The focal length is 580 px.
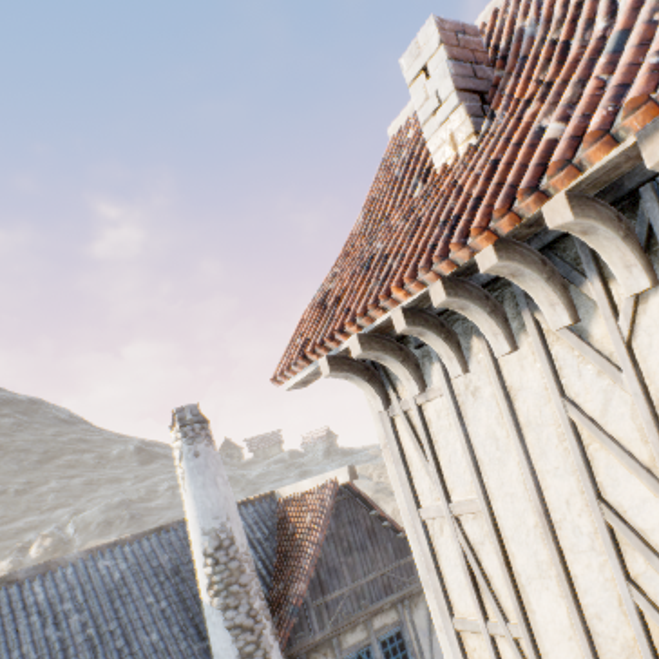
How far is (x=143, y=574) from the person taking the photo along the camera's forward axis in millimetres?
12347

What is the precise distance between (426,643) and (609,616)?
10.8 m

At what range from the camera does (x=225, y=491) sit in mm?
11176

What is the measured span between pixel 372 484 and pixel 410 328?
58449mm

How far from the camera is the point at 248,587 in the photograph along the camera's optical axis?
419 inches

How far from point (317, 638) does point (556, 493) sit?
9.47 m

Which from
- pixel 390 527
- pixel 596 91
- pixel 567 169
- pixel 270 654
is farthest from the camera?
pixel 390 527

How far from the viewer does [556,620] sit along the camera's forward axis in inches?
138

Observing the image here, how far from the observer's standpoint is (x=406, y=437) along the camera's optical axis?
4.75 metres

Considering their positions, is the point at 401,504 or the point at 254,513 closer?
the point at 401,504

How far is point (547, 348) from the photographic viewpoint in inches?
130

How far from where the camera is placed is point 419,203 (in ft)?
15.6

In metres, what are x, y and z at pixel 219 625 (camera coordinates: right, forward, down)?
(-1.87, 10.37, 5.27)

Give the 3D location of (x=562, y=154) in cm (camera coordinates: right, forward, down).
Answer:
(102, 244, -76)

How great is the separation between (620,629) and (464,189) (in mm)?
2820

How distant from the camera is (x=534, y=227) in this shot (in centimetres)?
301

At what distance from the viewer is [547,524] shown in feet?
11.2

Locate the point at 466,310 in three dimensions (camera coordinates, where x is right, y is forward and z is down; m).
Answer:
(0.88, 3.57, -0.11)

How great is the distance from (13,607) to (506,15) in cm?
1255

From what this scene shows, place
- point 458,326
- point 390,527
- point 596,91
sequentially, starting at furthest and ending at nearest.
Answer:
point 390,527, point 458,326, point 596,91

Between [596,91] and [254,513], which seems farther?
[254,513]

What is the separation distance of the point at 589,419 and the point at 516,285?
91 cm

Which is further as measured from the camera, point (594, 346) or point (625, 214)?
point (594, 346)
